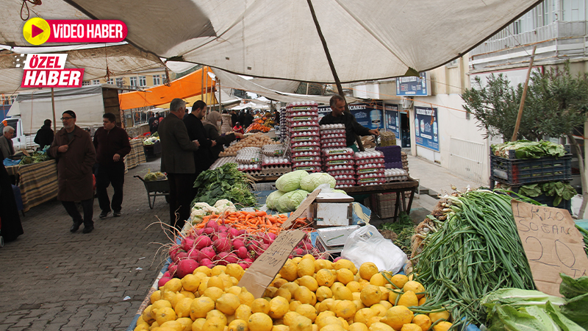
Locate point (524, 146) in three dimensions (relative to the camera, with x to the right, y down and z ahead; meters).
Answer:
(3.24, -0.26, 5.27)

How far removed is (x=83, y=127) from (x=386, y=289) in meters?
14.5

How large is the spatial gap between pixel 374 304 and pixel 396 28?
442cm

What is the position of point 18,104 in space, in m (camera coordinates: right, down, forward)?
(-9.81, -2.19, 13.38)

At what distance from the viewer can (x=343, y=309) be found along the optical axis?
2.18 m

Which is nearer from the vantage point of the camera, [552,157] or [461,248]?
[461,248]

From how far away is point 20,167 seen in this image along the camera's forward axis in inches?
332

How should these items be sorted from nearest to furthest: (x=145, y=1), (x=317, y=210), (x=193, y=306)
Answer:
(x=193, y=306) → (x=317, y=210) → (x=145, y=1)

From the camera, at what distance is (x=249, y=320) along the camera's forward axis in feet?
6.22

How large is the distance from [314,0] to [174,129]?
9.56 feet

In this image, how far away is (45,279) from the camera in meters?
4.98

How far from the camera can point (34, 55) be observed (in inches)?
357

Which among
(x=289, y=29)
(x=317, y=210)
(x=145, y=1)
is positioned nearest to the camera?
(x=317, y=210)

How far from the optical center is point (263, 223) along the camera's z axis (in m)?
4.04

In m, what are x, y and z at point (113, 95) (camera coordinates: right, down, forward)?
(-6.16, -2.37, 12.80)

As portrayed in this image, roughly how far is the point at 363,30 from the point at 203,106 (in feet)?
10.5

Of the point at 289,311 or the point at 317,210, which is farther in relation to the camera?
the point at 317,210

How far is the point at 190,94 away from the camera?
59.9 ft

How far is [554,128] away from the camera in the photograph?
714 cm

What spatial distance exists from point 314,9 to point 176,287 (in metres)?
4.56

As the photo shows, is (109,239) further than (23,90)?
No

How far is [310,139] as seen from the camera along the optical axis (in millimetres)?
6613

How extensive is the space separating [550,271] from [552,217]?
414 millimetres
